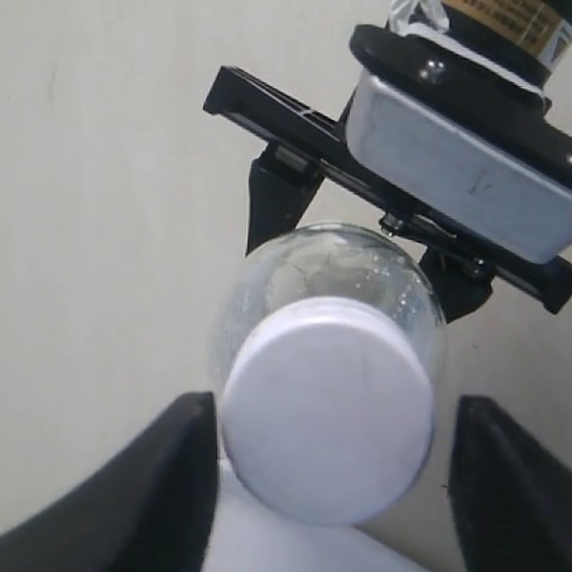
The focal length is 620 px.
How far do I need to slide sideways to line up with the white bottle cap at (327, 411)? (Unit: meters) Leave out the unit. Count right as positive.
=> -0.003
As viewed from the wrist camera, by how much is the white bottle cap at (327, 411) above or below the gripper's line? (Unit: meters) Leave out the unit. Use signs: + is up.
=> +0.012
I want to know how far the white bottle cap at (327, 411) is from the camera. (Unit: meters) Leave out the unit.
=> 0.107
